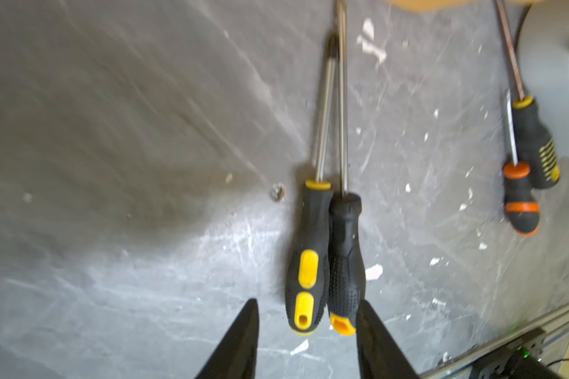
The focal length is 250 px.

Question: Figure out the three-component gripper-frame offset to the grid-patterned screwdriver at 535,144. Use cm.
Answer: right by 21.2, up by 1.0, forward by 14.9

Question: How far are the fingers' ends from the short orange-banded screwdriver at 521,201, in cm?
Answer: 26.8

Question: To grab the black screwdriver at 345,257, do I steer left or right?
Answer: right

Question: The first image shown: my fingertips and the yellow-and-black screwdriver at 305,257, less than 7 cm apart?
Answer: Yes

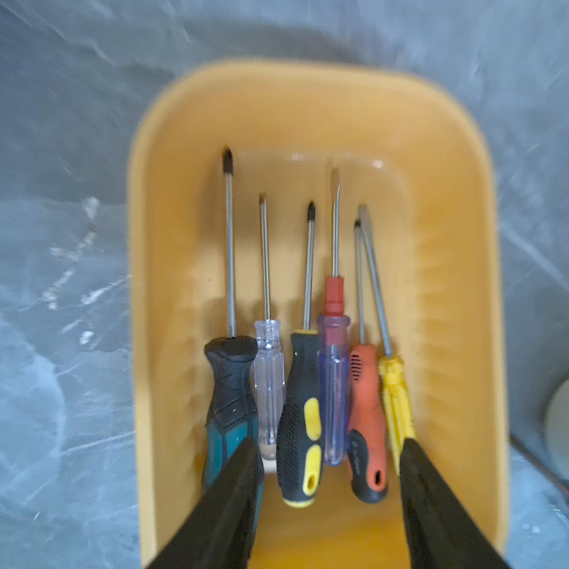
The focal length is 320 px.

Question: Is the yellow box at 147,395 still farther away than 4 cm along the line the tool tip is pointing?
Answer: No

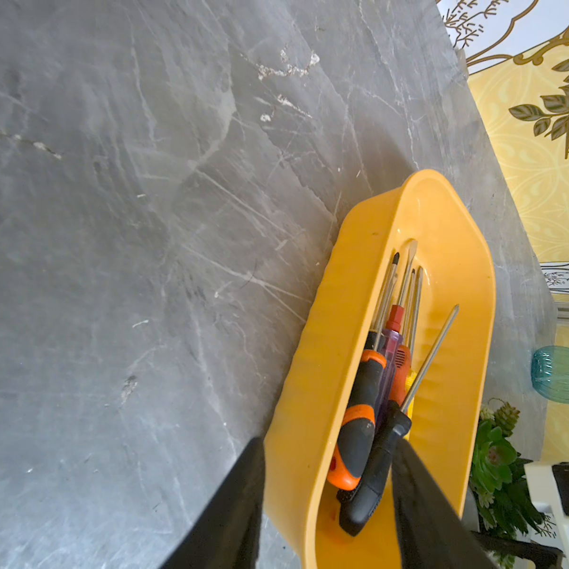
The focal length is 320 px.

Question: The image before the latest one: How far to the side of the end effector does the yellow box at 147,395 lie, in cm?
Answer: left by 6.9

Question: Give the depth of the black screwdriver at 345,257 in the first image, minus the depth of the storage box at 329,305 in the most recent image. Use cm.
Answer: -5.7

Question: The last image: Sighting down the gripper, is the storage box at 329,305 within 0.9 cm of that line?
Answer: No

